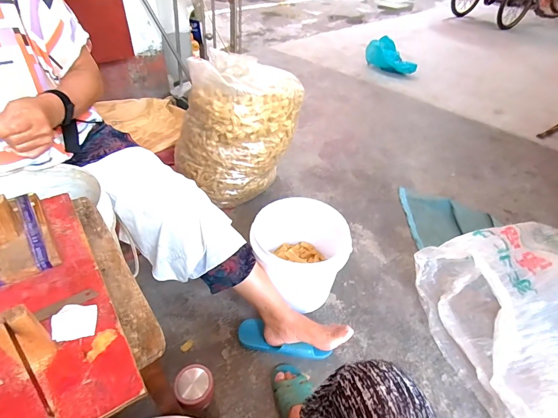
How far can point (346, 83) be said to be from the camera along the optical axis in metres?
2.197

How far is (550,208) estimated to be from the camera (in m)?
1.283

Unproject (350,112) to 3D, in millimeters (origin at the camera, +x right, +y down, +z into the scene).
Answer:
(382, -513, 1781)

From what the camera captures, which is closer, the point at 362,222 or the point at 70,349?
the point at 70,349

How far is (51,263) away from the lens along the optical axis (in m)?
0.437

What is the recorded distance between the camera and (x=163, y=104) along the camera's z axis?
1.624 meters

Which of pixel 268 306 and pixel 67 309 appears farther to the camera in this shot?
pixel 268 306

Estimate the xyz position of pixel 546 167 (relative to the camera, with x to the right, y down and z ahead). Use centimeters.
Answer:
(119.4, -18.6, 149.4)

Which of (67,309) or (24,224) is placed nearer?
(67,309)

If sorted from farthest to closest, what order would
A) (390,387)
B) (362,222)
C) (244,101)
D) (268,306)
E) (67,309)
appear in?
(362,222)
(244,101)
(268,306)
(67,309)
(390,387)

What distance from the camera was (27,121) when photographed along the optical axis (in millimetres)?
523

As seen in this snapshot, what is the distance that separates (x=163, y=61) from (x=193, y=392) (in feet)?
5.099

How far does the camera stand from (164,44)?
156.4 cm

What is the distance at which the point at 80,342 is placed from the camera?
1.224 ft

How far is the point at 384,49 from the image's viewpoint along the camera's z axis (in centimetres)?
223.9

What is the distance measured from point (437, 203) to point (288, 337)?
31.27 inches

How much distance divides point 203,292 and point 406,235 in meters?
0.704

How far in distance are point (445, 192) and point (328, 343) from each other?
3.008 feet

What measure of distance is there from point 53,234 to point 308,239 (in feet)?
2.163

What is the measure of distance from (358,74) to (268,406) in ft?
7.214

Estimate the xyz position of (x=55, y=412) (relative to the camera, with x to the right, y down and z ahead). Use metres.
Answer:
(-0.214, 0.195, 0.319)

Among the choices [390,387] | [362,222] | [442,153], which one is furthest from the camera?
[442,153]

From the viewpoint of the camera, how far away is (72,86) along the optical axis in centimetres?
73.1
